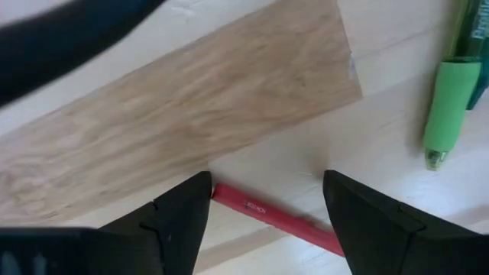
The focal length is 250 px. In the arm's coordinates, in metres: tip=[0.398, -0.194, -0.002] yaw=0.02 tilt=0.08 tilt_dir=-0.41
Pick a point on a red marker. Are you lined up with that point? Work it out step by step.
Red marker: at (229, 196)
Going straight down, the gripper lands at: (268, 179)
Error right in the picture ~ -0.018 m
Error up in the picture ~ -0.006 m
Picture right, in the arm's axes = (cos(yaw), sin(yaw)) = (cos(0.02), sin(0.02)) = (1.000, 0.020)
Picture up, in the arm's axes = (-sin(yaw), cos(yaw)) = (-0.020, 1.000)
Move = error right * picture right + error up * picture up = -0.018 * (1.000, 0.020) + (-0.006) * (-0.020, 1.000) = (-0.018, -0.006) m
New position = tip + move = (0.398, -0.194) + (-0.018, -0.006) = (0.380, -0.200) m
Distance to move = sqrt((-0.018)**2 + (-0.006)**2) = 0.019 m
Lined up (within 0.02 m)? 0.019 < 0.02, so yes
